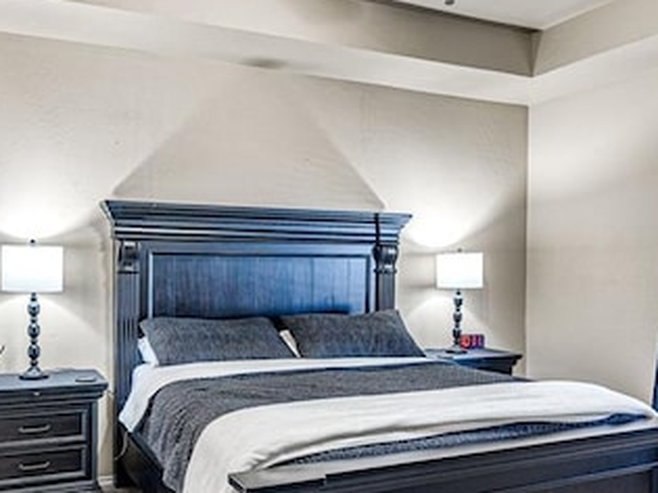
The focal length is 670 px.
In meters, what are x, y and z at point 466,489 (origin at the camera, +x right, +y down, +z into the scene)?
(0.45, 0.81, 2.23)

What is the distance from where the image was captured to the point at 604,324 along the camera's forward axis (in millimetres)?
4922

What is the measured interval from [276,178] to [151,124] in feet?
2.94

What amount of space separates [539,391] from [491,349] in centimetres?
229

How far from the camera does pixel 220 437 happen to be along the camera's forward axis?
222 centimetres

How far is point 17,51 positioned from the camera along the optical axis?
12.2 feet

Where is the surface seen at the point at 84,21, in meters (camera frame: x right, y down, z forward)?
(-1.33, -1.21, 3.60)

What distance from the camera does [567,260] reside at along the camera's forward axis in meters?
5.24

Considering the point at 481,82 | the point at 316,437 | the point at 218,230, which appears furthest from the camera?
the point at 481,82

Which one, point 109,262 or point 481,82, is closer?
point 109,262

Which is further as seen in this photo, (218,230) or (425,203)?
(425,203)

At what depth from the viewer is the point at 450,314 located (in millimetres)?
5159

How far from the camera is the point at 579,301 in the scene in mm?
5122

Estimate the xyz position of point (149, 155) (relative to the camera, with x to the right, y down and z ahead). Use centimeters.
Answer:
(-111, -55, 409)

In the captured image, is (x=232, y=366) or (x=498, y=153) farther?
(x=498, y=153)

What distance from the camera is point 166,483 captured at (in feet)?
8.77

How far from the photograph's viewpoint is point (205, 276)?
410 centimetres

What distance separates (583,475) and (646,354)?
96.3 inches

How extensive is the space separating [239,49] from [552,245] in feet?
9.26

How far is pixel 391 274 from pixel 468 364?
31.5 inches

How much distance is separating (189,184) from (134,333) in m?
1.00

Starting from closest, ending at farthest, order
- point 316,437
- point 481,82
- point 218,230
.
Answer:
point 316,437
point 218,230
point 481,82

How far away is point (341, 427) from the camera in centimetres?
217
